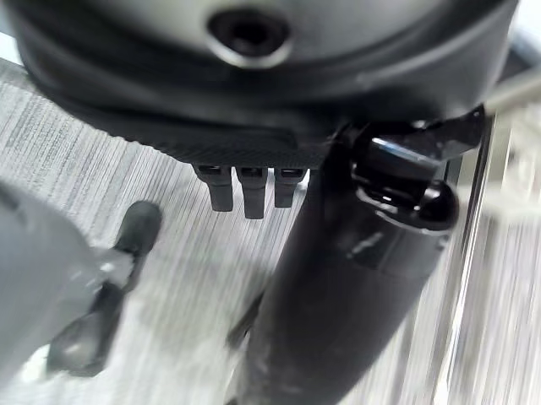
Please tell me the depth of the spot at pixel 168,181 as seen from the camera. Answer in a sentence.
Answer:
Measured from the camera, the spot at pixel 168,181 is 22.6 inches away.
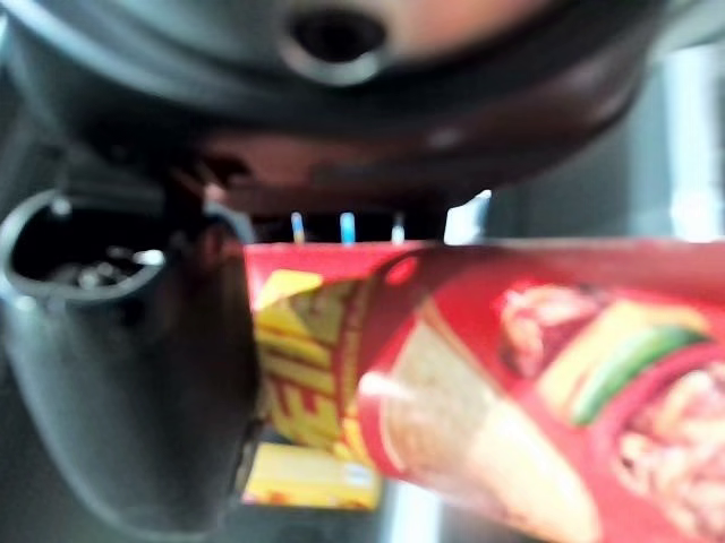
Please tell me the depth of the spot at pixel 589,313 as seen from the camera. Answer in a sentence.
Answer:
Measured from the camera, the spot at pixel 589,313 is 2.4 inches away.
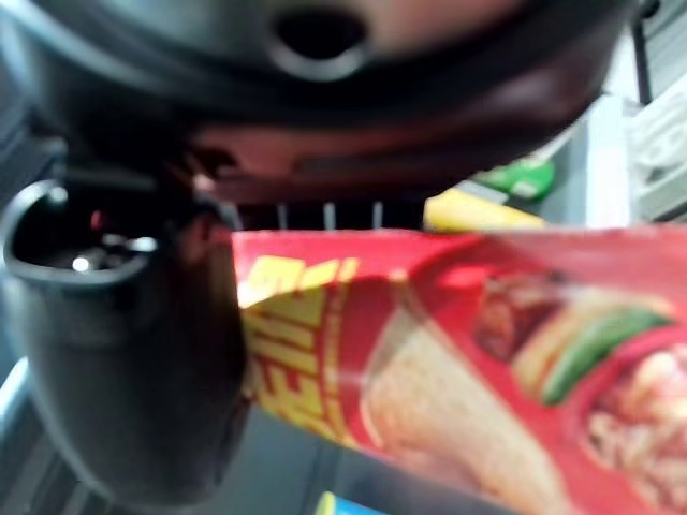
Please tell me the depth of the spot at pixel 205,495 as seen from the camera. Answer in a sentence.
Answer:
Measured from the camera, the spot at pixel 205,495 is 3.5 inches away.
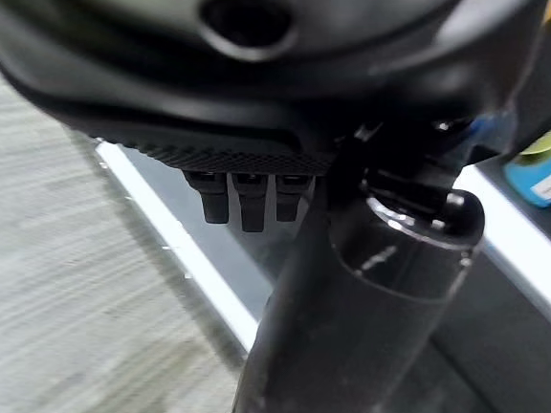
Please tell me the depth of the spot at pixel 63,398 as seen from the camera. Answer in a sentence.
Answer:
Measured from the camera, the spot at pixel 63,398 is 17.6 inches away.
